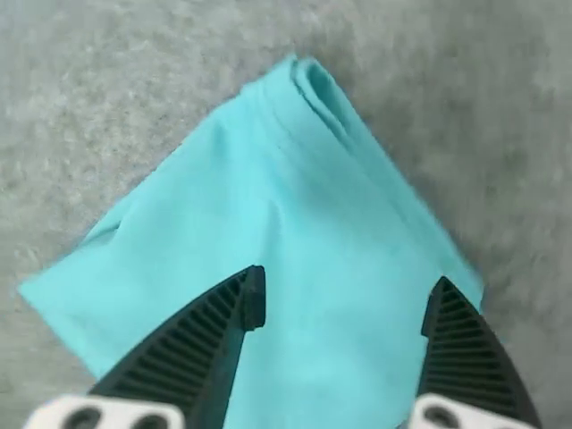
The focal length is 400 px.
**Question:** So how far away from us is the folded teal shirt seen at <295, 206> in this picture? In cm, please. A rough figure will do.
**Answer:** 17

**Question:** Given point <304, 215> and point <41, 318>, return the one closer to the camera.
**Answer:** point <304, 215>

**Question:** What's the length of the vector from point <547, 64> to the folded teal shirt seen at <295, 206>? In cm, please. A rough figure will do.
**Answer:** 12

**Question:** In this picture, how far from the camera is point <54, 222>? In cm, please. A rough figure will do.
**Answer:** 20

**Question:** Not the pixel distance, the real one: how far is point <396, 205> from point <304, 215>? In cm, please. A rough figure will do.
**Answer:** 4

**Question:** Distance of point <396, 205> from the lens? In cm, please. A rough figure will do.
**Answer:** 18

